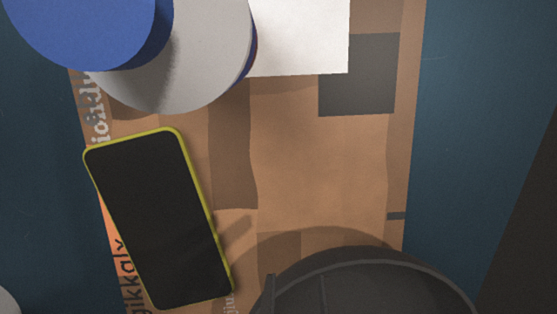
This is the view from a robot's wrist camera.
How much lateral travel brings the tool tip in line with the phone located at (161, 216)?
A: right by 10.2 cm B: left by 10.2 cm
B

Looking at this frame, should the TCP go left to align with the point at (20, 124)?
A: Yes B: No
A

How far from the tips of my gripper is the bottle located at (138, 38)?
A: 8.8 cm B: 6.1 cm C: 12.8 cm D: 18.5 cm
C

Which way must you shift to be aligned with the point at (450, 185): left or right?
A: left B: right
B

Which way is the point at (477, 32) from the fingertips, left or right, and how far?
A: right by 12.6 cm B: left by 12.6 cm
A

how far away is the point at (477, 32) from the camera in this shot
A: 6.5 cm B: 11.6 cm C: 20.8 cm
C

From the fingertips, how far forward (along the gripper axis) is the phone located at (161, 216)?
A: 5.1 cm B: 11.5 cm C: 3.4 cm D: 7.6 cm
D

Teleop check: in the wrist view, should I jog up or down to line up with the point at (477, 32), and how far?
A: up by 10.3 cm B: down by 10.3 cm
A

